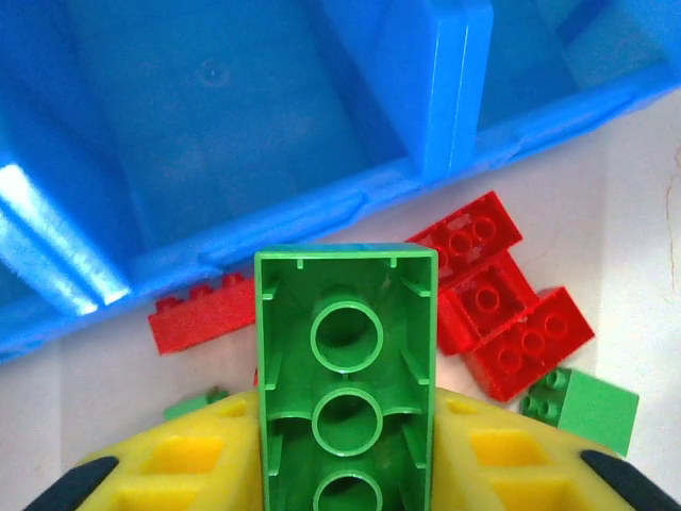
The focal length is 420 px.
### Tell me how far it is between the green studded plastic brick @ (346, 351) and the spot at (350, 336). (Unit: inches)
0.2

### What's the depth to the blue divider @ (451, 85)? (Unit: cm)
15.5

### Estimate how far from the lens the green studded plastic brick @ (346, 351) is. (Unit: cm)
8.8

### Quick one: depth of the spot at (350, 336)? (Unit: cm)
9.2

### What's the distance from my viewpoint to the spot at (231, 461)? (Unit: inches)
2.5

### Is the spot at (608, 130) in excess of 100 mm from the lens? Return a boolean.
True

